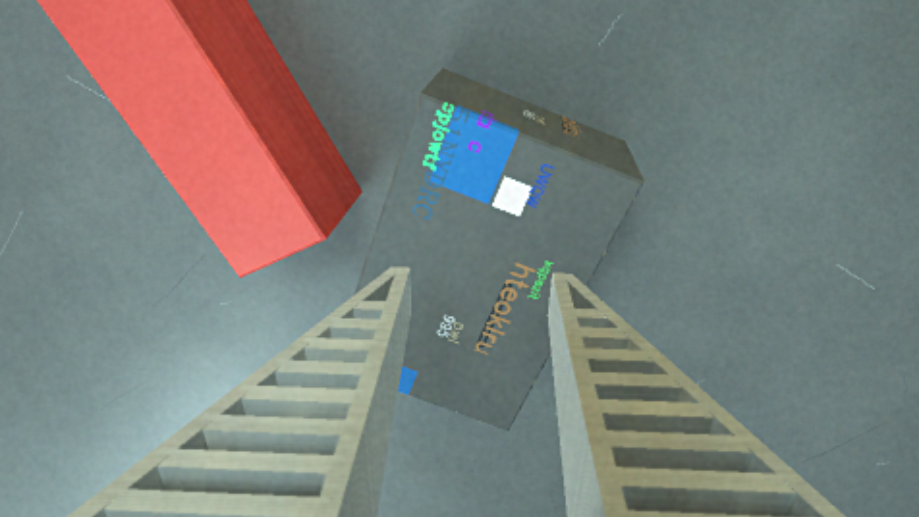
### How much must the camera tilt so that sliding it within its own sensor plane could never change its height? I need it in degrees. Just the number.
29

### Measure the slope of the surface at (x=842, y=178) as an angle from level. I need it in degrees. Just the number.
0

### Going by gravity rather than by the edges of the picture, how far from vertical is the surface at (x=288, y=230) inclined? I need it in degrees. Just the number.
90

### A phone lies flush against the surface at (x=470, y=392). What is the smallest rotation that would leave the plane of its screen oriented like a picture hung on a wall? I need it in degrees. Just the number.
90

